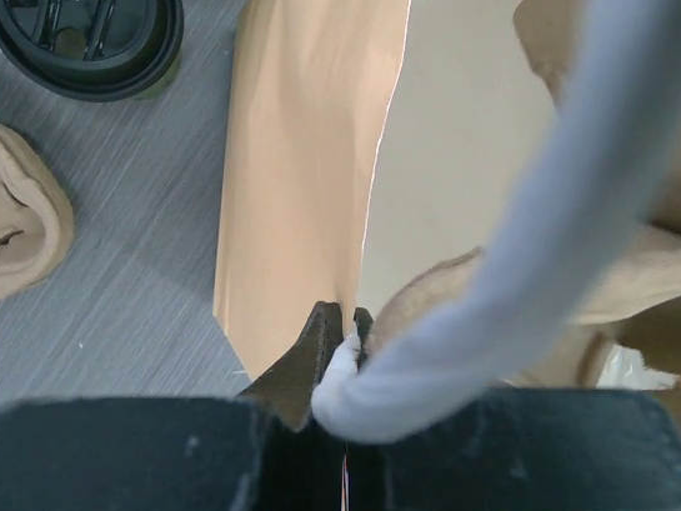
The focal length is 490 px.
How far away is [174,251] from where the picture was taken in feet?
1.213

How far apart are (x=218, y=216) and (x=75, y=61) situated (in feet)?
0.522

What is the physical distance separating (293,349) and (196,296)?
292mm

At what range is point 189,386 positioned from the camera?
1.275 ft

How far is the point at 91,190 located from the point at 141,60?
147mm

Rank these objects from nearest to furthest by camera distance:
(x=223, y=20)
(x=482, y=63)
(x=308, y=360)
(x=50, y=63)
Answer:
(x=308, y=360)
(x=50, y=63)
(x=223, y=20)
(x=482, y=63)

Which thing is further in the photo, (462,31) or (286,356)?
(462,31)

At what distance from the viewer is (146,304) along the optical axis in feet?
1.221

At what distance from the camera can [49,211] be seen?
0.287m

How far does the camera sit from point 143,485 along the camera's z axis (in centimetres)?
3.1

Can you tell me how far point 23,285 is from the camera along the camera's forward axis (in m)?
0.295

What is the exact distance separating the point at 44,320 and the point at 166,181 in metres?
0.135

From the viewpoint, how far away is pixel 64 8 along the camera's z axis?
23.0 centimetres

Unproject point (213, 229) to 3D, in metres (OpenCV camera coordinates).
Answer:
(-0.096, -0.020, 0.373)

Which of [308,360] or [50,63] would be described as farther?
[50,63]

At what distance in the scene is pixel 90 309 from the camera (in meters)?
0.365

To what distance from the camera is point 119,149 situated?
1.152 ft

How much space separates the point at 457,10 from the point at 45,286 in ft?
1.203

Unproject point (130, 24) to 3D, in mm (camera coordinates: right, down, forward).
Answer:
(-100, -110, 233)

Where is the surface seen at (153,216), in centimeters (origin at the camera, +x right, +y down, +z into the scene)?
(-13.8, -2.8, 36.3)

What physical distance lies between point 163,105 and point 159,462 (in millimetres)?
360

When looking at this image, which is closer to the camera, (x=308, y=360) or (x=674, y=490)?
(x=674, y=490)

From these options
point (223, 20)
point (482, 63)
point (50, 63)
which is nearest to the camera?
point (50, 63)
